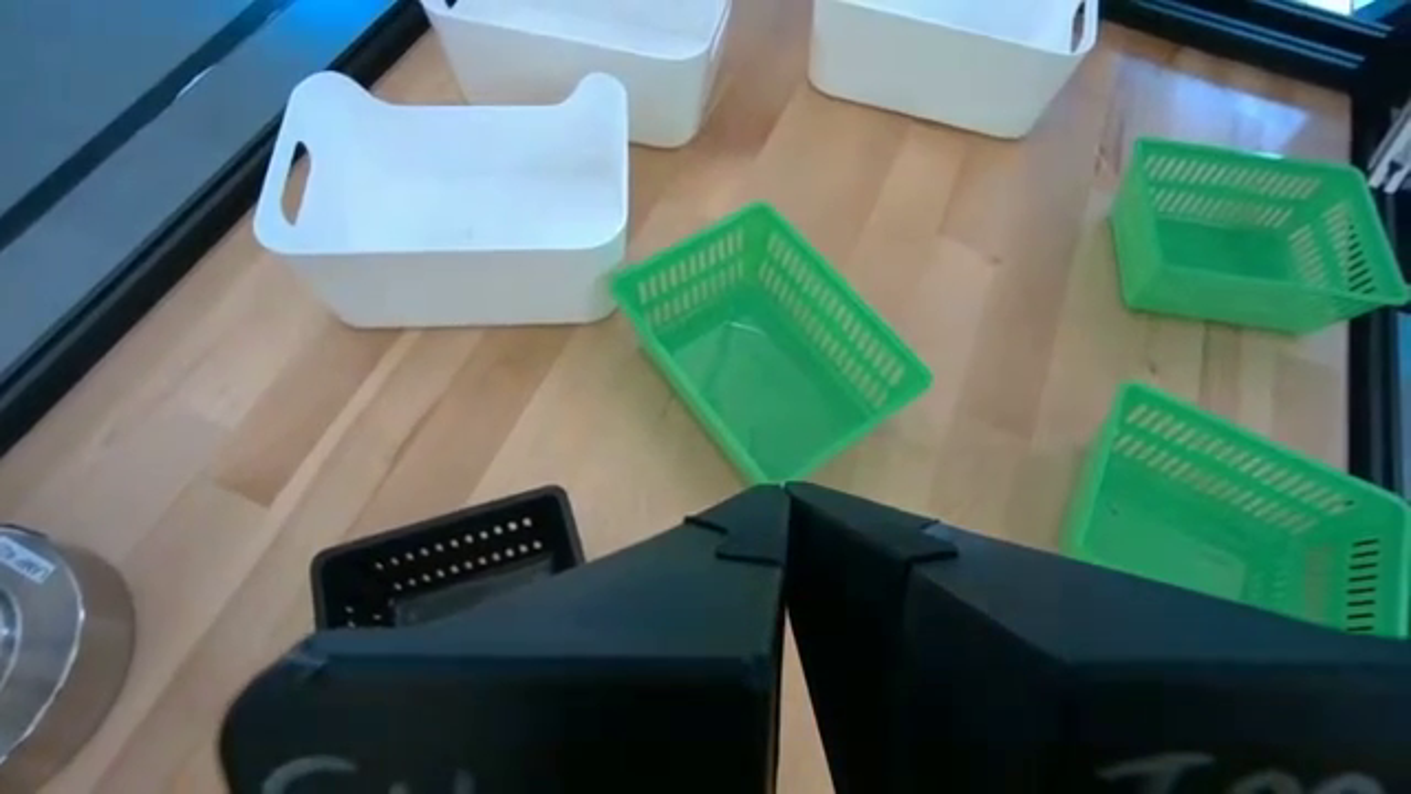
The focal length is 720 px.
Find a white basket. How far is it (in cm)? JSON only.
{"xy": [457, 228], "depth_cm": 47.6}
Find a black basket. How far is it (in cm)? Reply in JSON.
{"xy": [419, 572], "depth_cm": 34.1}
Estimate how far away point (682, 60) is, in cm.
45.8
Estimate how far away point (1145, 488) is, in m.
0.42
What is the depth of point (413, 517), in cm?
38.5
